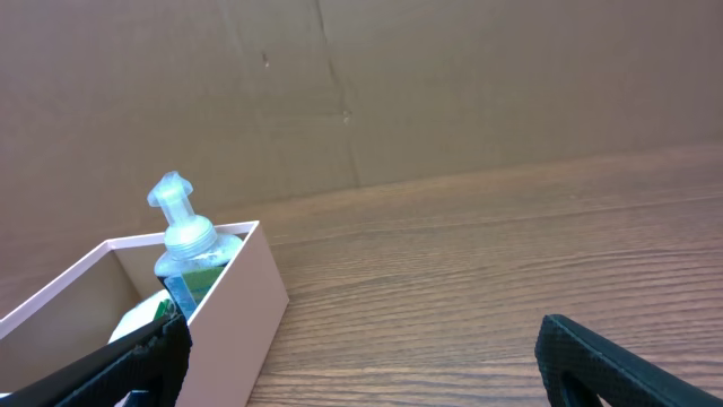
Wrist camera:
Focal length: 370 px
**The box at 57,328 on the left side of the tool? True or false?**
true

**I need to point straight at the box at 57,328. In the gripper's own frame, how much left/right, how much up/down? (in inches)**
11.1 in to the left, 7.0 in down

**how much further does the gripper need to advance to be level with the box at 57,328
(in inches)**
7.3 in

